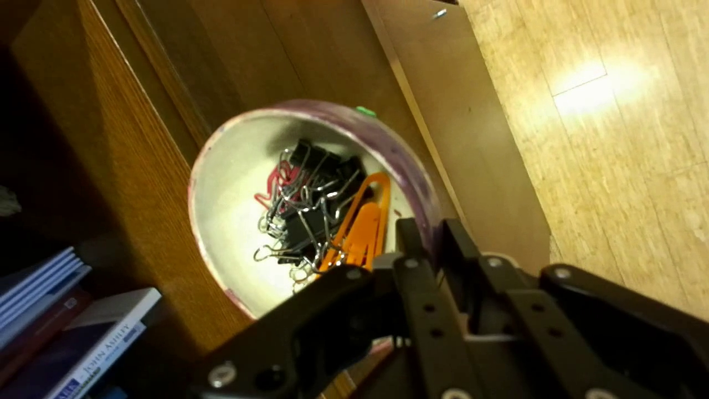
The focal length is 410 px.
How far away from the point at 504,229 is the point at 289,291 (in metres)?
0.64

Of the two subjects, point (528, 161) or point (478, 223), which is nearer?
point (478, 223)

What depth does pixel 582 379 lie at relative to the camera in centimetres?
7.3

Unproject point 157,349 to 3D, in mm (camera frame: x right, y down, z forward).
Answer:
(-166, 123, 337)

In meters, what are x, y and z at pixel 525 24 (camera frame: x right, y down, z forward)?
(0.444, -0.466, 1.071)

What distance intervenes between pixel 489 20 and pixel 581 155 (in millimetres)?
454

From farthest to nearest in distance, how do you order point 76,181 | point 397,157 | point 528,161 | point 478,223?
1. point 528,161
2. point 478,223
3. point 76,181
4. point 397,157

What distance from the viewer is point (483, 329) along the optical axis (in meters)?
0.12

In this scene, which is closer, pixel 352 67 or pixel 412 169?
pixel 412 169

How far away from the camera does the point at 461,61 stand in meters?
0.85

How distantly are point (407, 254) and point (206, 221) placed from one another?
0.340ft

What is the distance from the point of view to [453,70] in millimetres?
767

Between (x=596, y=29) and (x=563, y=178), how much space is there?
15.76 inches

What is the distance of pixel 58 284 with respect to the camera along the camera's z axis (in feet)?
1.03

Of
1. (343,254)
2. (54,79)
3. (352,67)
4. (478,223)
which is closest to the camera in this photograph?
(343,254)

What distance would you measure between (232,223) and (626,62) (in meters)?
1.16

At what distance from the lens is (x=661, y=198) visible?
1.10 metres

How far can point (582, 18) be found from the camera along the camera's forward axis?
101.8 cm

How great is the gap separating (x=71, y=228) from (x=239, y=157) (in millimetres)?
225

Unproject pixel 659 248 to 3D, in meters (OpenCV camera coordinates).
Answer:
(0.855, 0.133, 1.151)

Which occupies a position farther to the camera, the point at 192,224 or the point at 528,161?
the point at 528,161

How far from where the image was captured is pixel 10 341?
0.29 metres

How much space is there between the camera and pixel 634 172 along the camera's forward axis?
110.4cm
